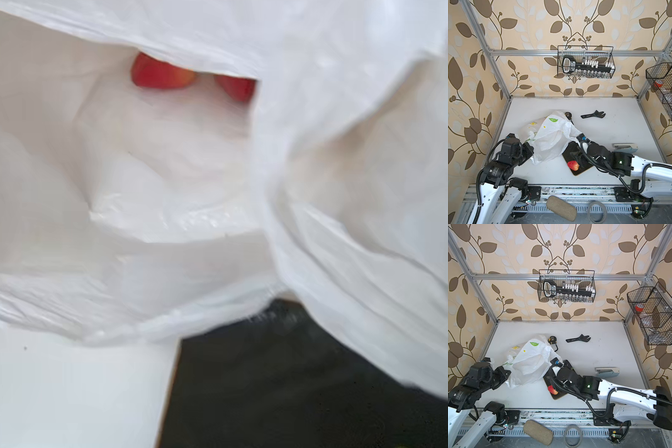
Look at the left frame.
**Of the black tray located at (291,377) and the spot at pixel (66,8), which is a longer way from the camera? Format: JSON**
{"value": "black tray located at (291,377)"}

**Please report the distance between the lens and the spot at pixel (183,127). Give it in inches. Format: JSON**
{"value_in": 15.7}

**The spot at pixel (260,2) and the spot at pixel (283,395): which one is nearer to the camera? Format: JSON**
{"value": "spot at pixel (260,2)"}

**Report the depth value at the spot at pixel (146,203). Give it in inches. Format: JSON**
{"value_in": 14.1}

